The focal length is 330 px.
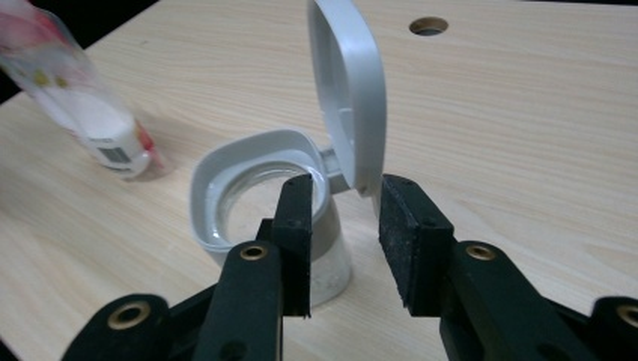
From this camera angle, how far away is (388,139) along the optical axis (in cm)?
31.7

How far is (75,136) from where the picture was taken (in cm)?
29.5

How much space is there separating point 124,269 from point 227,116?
19.4 cm

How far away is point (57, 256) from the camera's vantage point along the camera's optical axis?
11.77 inches

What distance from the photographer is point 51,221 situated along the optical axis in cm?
32.8

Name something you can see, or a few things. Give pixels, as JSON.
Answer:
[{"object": "jar", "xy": [249, 196]}]

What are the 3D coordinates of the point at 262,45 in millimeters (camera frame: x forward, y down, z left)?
(469, -193, 80)

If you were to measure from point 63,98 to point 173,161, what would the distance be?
11.2 cm

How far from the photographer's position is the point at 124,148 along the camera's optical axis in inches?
11.59

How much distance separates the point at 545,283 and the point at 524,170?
97 millimetres

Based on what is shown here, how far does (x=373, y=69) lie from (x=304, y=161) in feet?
0.358

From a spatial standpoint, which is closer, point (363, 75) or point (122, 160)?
point (363, 75)

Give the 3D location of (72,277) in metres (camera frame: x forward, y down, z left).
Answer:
(0.282, 0.085, 0.214)

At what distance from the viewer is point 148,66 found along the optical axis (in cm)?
49.2

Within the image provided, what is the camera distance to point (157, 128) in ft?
1.290

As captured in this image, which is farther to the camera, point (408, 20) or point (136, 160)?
point (408, 20)

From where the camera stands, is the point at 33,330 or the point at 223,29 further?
the point at 223,29

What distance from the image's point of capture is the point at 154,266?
0.900ft
